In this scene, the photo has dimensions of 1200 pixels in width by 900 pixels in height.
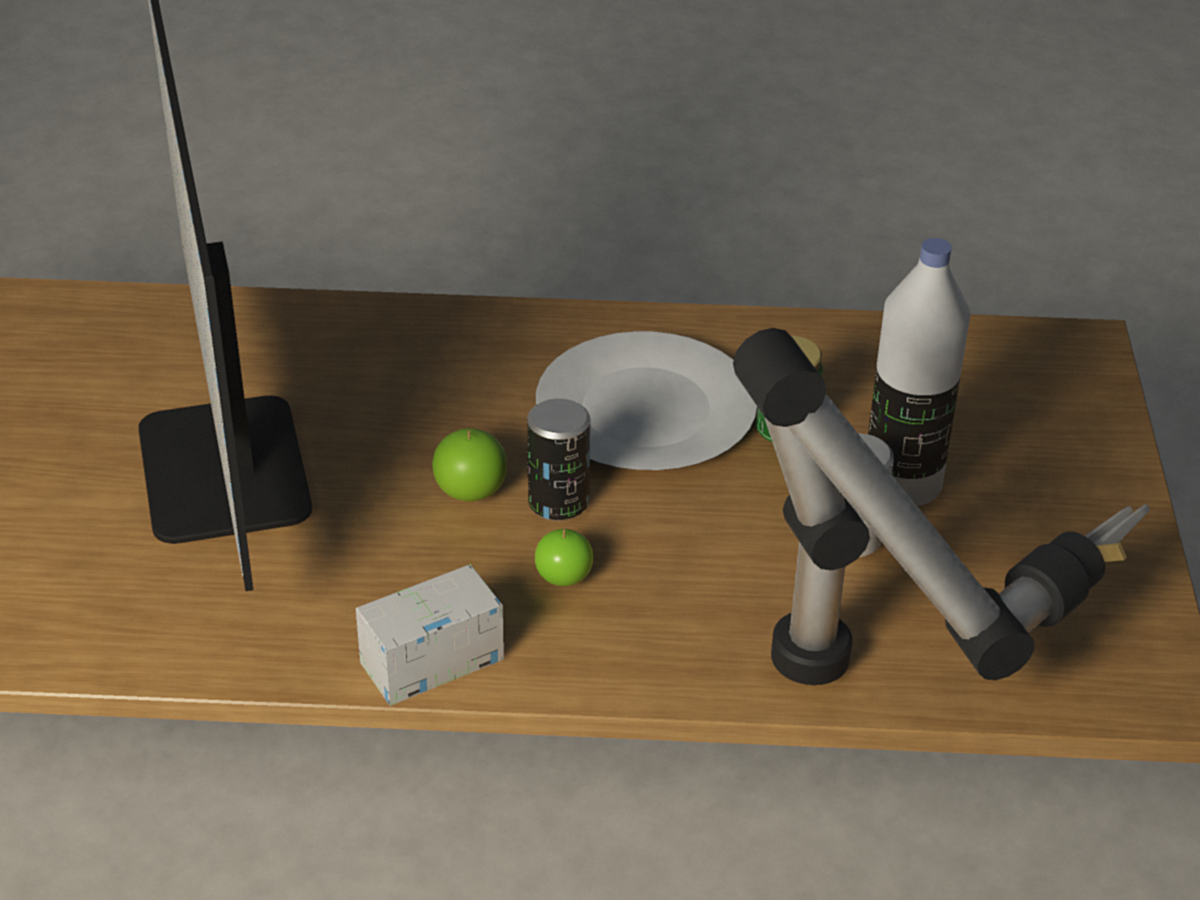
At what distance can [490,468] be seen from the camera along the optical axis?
218.2 cm

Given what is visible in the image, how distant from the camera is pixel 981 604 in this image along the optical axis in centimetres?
190.7

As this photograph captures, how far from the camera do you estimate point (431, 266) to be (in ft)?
12.610

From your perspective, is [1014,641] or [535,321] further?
[535,321]

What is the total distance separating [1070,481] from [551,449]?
0.585 meters

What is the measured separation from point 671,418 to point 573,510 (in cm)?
20.3

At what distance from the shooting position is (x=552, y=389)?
2.353 metres

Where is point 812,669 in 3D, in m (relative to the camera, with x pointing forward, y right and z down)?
(2.003, 0.207, 0.214)

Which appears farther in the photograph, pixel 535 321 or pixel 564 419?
pixel 535 321

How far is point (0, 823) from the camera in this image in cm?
281.6

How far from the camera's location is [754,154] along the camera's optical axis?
4.162 meters

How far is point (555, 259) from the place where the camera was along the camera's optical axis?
12.688ft

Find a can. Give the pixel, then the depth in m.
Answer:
[558, 459], 2.140 m

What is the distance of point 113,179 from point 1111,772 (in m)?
2.263

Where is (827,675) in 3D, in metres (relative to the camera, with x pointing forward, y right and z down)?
(2.012, 0.223, 0.221)

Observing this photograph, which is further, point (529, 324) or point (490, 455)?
point (529, 324)

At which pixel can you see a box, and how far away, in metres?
(430, 634), 1.963 metres

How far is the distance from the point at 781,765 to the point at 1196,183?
180.1cm

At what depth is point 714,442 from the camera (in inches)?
90.02
